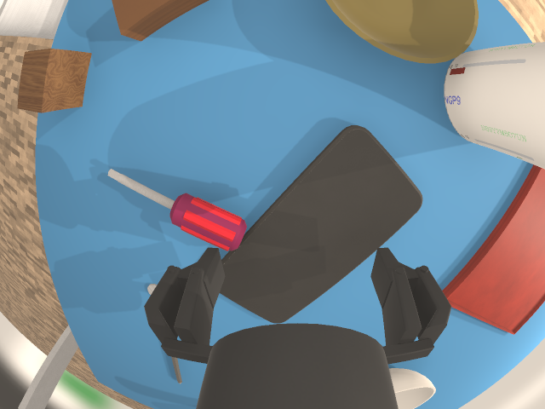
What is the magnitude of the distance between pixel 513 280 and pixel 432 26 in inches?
11.62

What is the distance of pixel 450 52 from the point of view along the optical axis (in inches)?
3.31

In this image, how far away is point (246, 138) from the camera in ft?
0.45

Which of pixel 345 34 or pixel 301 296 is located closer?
pixel 345 34

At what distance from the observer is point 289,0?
10.1 centimetres

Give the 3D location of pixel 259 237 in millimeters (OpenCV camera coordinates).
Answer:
(-9, 21, 153)

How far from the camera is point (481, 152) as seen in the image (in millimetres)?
125

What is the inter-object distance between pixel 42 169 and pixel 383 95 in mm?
293

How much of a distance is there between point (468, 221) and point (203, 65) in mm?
225

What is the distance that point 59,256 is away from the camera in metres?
0.19

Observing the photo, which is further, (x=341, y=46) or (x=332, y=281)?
(x=332, y=281)

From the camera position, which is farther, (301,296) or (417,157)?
(301,296)

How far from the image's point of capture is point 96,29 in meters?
0.11

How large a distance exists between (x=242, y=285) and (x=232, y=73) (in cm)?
14.3

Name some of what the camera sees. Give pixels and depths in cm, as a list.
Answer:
- tray (525, 252): 15.4 cm
- screwdriver (195, 216): 13.5 cm
- can (522, 121): 5.6 cm
- pencil (176, 370): 24.6 cm
- phone (320, 227): 14.7 cm
- cube (62, 85): 10.2 cm

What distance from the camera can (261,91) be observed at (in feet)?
0.41

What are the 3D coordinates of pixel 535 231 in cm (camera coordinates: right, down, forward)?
(28.6, 3.0, 14.3)

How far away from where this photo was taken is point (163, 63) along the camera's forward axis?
119 millimetres
